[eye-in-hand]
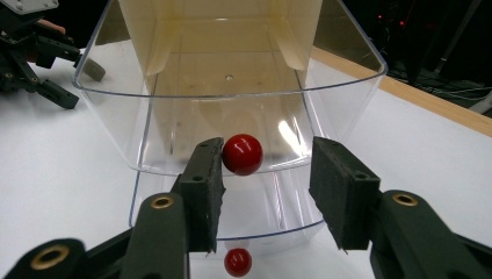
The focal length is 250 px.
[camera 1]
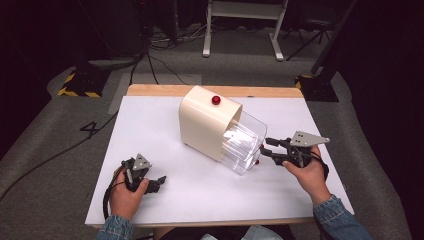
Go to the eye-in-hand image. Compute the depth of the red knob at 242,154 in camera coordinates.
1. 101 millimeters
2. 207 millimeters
1
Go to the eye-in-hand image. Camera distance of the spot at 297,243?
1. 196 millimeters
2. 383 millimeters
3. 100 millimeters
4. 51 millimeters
1
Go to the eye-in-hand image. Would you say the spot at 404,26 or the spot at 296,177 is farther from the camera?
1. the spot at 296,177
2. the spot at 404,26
2
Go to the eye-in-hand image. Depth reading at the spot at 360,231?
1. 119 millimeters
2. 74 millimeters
2
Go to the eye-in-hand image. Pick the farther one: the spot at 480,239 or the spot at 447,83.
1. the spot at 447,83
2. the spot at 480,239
1
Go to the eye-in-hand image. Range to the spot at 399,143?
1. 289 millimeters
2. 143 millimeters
1
